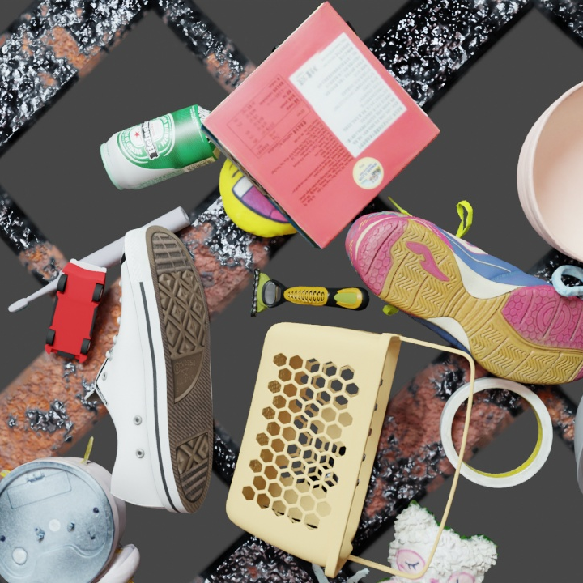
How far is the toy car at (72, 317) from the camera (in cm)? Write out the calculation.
Endpoints: (85, 263), (62, 356)
True size ≈ 8.7 cm
Size in pixels = √((85 − 62)² + (356 − 263)²) = 96 px
Focal length ≈ 740 px
Depth = focal length × true size ÷ size in pixels = 740 × 8.7 ÷ 96 = 67.1 cm
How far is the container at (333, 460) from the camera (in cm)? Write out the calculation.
Endpoints: (390, 333), (330, 578)
True size ≈ 20.4 cm
Size in pixels = √((390 − 330)² + (578 − 333)²) = 252 px
Depth = focal length × true size ÷ size in pixels = 740 × 20.4 ÷ 252 = 59.9 cm
